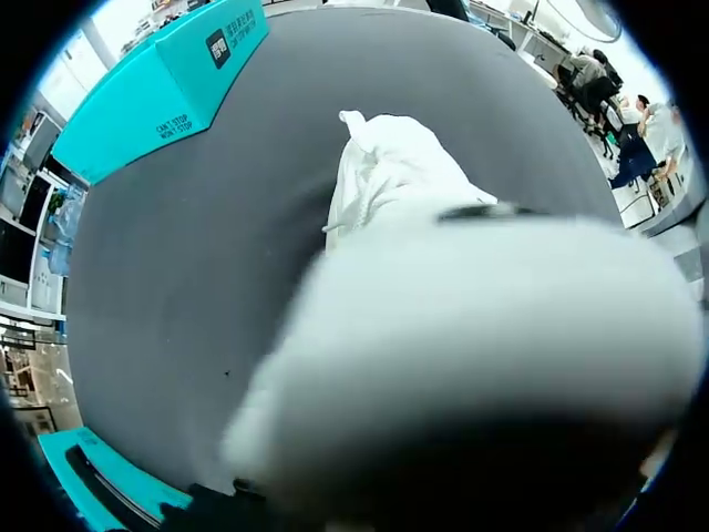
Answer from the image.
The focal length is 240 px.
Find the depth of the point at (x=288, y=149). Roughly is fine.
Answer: approximately 19 centimeters
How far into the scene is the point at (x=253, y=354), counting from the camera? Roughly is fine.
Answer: approximately 15 centimeters
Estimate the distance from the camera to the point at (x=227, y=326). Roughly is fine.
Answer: approximately 16 centimeters
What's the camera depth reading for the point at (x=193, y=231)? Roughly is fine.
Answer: approximately 17 centimeters
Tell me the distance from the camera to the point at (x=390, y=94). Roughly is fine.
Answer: approximately 21 centimeters
